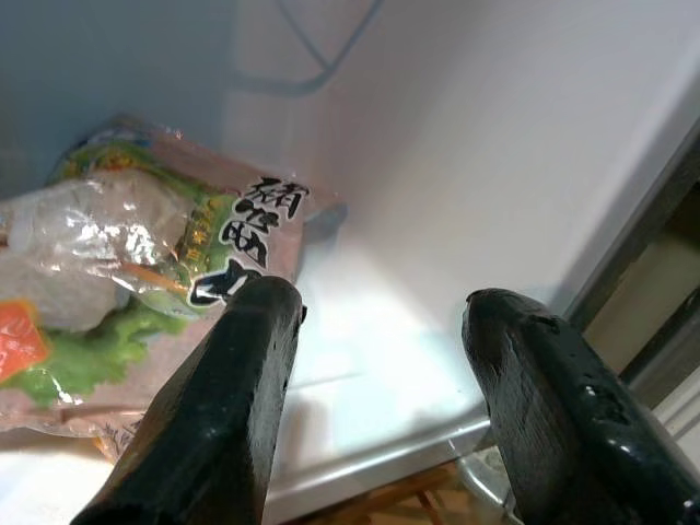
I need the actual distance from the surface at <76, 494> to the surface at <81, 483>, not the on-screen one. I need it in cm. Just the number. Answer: 0.3
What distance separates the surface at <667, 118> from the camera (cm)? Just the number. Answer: 11.4
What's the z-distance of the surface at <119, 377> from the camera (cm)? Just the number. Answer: 14.0
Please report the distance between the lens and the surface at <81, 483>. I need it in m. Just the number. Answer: 0.125
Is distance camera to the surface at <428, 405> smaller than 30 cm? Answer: yes
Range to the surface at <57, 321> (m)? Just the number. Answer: 0.137
